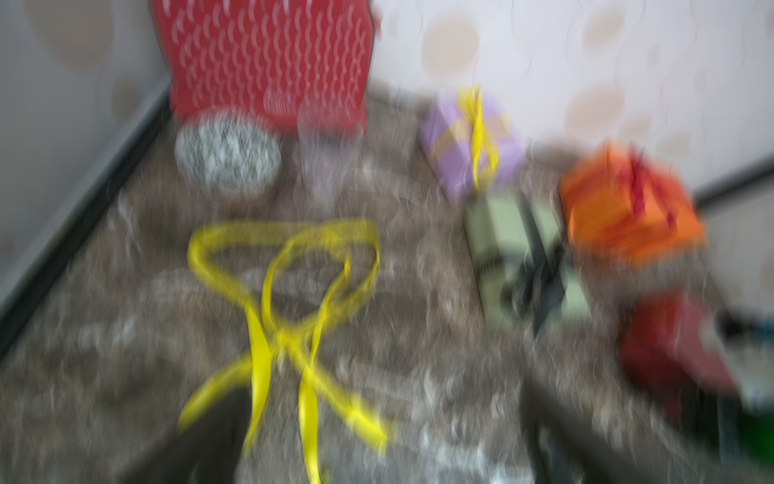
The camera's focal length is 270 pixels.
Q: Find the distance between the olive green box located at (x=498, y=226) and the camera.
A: About 15.5 in from the camera.
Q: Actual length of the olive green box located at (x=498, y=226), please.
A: 7.5 in end to end.
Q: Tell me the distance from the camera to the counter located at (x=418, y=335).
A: Roughly 14.0 in.
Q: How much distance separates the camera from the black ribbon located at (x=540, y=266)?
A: 14.3 in, roughly.
